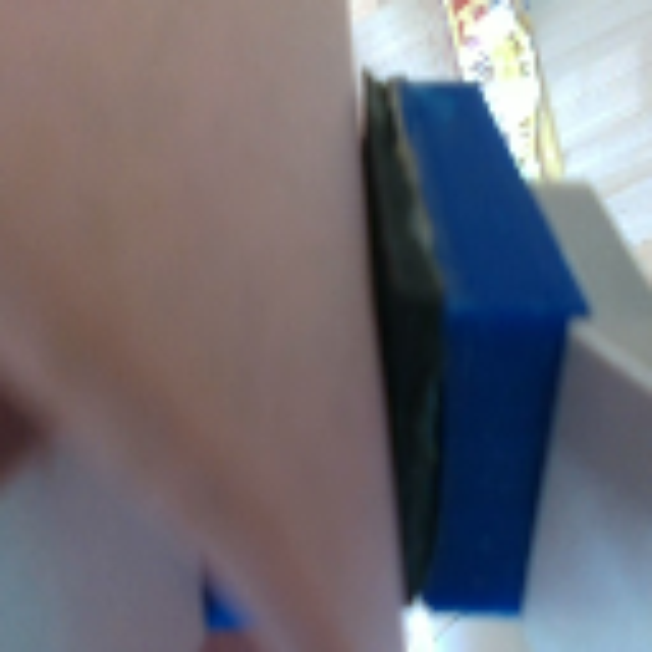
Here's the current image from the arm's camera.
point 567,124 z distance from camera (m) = 0.440
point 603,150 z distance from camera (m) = 0.444
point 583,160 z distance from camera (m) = 0.444
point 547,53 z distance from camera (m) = 0.434
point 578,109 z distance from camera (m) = 0.439
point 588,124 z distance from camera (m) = 0.440
